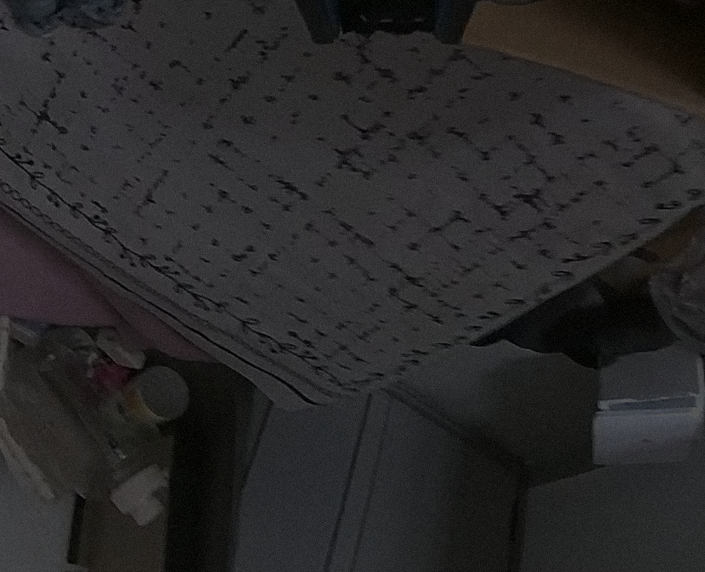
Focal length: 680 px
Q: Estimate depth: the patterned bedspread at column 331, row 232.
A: Depth: 18.3 inches.
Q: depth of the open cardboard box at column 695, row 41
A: 10.9 inches.
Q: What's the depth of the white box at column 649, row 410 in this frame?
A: That's 44.0 inches.
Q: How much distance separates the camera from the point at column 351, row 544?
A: Looks like 47.8 inches.
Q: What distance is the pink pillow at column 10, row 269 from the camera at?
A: 23.3 inches or so.
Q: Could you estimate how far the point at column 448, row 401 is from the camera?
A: That's 57.3 inches.
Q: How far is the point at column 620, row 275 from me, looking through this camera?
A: It's 40.8 inches away.
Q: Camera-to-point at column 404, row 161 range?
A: That's 16.3 inches.
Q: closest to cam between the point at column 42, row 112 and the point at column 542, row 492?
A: The point at column 42, row 112 is the nearer one.
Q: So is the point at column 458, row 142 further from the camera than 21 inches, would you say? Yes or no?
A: no
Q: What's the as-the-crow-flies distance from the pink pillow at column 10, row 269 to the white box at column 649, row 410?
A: Close to 40.4 inches.
